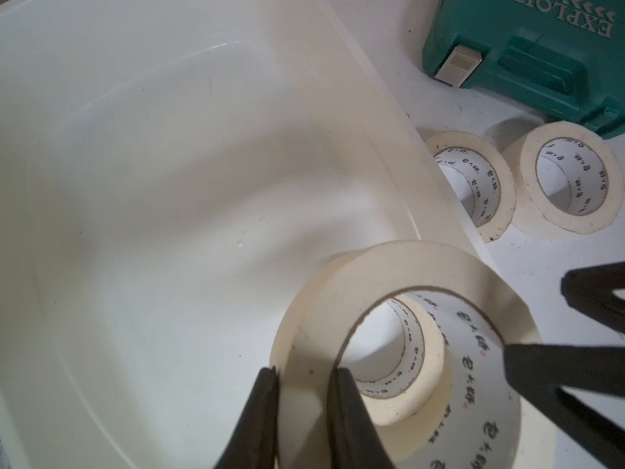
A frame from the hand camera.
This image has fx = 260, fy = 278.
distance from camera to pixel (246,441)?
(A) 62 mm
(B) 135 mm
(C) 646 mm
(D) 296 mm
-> (A)
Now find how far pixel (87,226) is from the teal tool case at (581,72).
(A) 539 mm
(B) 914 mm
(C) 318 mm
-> (A)
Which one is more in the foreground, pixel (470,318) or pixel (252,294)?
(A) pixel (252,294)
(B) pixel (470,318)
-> (B)
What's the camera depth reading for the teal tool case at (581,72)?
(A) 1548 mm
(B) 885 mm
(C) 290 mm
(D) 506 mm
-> (C)
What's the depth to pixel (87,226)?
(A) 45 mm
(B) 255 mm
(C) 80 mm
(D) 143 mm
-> (B)
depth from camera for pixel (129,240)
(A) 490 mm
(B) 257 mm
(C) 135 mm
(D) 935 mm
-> (B)
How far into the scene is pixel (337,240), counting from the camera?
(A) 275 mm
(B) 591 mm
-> (A)
